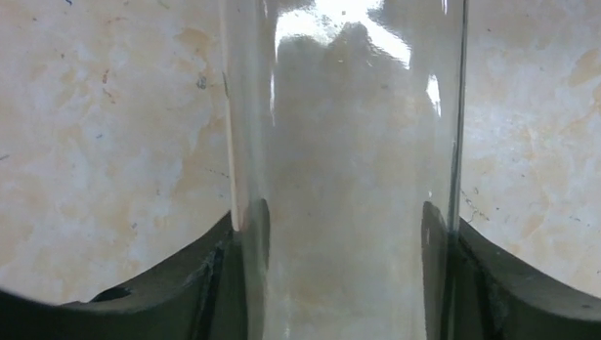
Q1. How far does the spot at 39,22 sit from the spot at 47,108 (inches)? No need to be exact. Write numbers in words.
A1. two inches

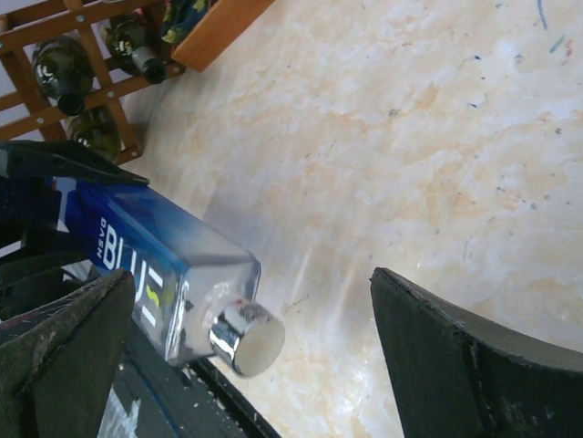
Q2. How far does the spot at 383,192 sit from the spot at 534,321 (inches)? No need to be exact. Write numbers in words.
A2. five inches

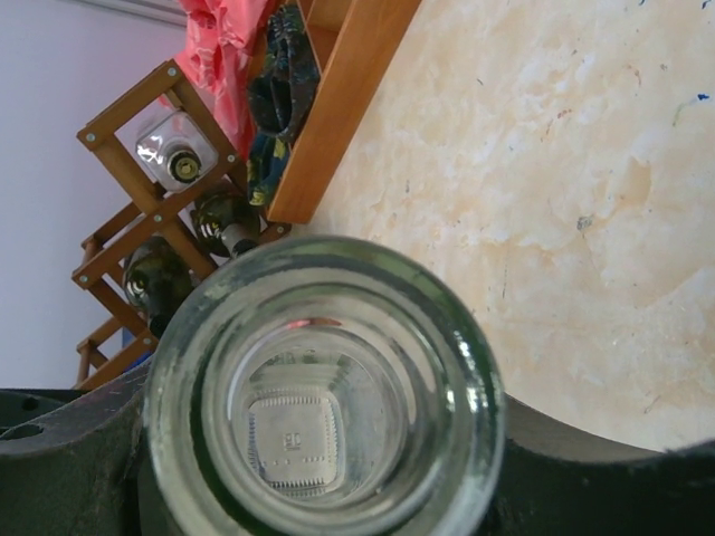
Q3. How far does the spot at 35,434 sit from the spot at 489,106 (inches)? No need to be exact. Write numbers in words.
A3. eleven inches

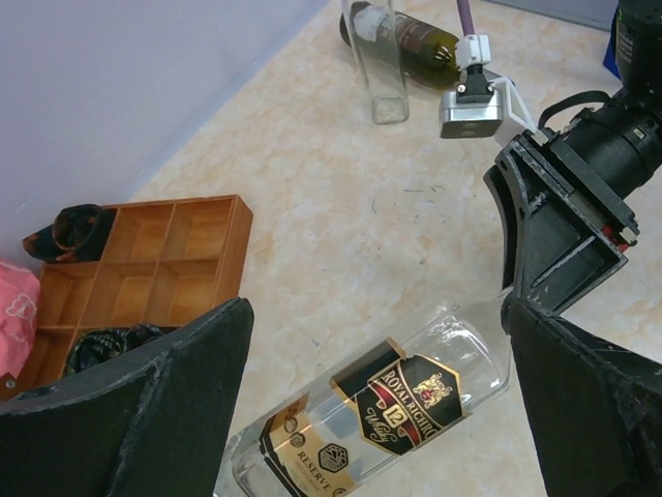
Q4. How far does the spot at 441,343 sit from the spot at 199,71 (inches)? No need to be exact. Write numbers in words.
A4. twenty-four inches

